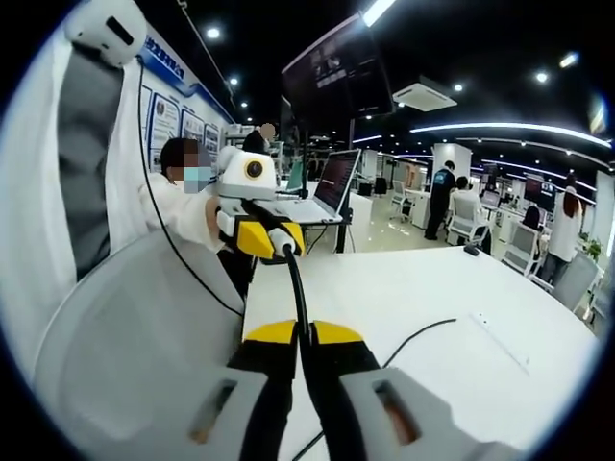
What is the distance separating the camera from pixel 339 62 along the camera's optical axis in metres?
0.475

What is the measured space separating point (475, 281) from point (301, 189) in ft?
4.435

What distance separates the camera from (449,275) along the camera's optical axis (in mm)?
602

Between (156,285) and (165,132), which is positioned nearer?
(156,285)

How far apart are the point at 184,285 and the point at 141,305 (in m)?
0.100

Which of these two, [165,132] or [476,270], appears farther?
[165,132]

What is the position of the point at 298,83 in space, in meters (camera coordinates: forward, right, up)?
(0.709, -0.039, 0.646)

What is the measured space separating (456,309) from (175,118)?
290.3 centimetres

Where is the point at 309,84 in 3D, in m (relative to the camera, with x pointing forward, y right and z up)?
(0.658, 0.010, 0.588)

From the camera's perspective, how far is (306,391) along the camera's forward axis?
244 mm

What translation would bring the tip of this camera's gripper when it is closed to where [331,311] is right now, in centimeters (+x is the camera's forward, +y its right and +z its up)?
(32.0, 5.1, -12.6)

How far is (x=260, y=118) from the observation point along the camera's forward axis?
4023 mm

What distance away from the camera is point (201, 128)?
2.545 m

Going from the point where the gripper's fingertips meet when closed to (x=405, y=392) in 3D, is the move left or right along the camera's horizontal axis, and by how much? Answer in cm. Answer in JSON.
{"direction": "right", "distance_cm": 2.7}

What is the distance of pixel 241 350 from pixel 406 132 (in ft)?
19.231

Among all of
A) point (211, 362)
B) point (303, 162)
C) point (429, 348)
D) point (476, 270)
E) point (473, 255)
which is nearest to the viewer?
point (211, 362)

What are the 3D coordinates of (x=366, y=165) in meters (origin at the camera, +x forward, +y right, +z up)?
(4.983, 1.556, 1.735)

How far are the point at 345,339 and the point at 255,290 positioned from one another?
1.497ft

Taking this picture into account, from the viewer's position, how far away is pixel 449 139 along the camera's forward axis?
4343 millimetres

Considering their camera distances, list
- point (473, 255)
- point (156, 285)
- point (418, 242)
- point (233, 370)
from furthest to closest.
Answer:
point (418, 242)
point (473, 255)
point (156, 285)
point (233, 370)

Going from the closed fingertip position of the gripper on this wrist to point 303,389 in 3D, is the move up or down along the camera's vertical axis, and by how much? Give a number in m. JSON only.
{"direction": "down", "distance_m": 0.186}

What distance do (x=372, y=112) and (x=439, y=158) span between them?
18.943 feet

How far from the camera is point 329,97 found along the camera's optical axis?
61.7 centimetres

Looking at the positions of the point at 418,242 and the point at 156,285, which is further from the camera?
the point at 418,242

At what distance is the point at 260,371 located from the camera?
0.063 metres

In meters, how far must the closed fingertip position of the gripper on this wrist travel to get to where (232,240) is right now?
0.120

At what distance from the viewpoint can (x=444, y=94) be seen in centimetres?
192.2
